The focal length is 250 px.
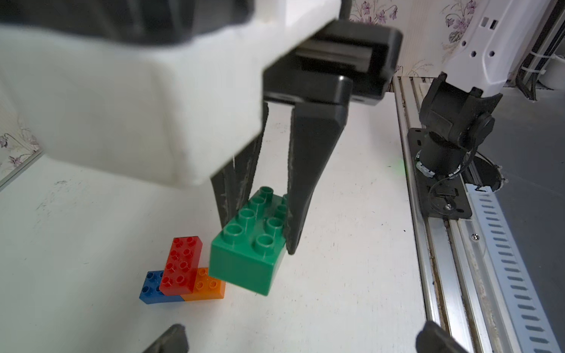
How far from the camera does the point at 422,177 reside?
0.405 metres

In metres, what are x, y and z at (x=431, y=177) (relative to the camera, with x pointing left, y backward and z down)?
(-0.246, -0.401, 0.002)

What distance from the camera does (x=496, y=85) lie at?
0.923 ft

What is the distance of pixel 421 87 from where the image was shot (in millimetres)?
606

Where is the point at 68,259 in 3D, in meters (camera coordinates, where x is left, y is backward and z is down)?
(0.300, -0.383, 0.111)

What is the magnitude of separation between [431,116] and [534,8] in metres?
0.138

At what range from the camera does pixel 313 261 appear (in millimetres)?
338

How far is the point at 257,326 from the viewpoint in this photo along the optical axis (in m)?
0.292

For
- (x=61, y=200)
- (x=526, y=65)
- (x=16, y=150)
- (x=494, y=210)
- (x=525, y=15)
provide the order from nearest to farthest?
1. (x=525, y=15)
2. (x=526, y=65)
3. (x=494, y=210)
4. (x=61, y=200)
5. (x=16, y=150)

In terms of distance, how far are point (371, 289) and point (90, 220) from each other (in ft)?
1.426

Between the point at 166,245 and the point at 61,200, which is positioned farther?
the point at 61,200

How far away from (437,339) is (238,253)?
0.089 metres

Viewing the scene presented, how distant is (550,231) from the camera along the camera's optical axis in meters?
0.327

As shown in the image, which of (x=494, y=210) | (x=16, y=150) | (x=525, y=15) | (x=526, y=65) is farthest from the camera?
(x=16, y=150)

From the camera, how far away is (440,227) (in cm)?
35.4

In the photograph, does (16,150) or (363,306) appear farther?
(16,150)

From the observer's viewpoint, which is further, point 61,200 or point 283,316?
point 61,200

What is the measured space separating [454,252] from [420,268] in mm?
58

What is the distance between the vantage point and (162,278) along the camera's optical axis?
30.4 cm

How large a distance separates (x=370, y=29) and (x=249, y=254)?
0.104 metres

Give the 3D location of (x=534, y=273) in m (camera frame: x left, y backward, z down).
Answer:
(-0.322, -0.292, 0.116)

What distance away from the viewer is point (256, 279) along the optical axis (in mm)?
129

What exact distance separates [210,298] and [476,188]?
0.426m
